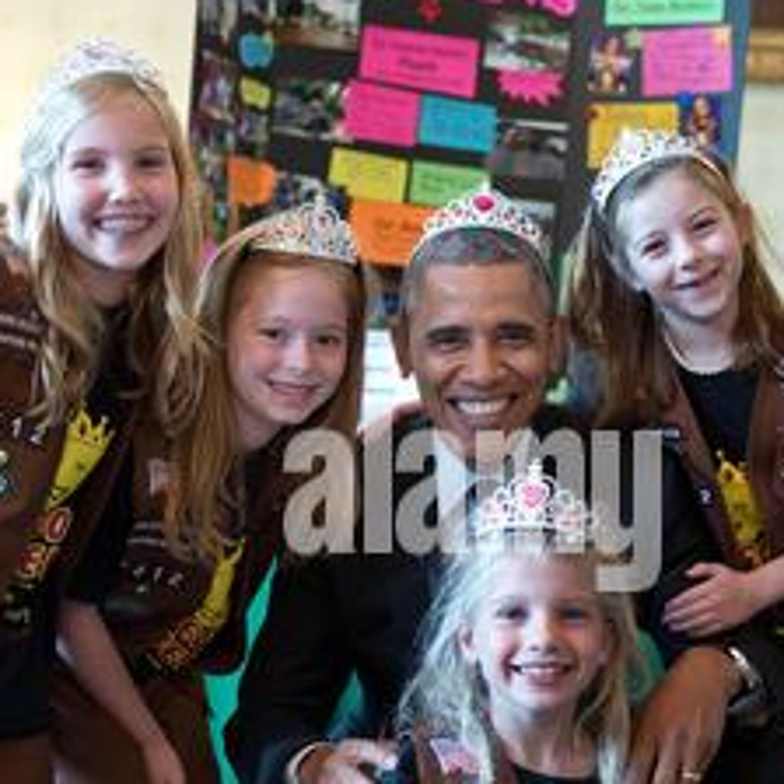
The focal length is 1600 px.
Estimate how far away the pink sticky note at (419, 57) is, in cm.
335.2
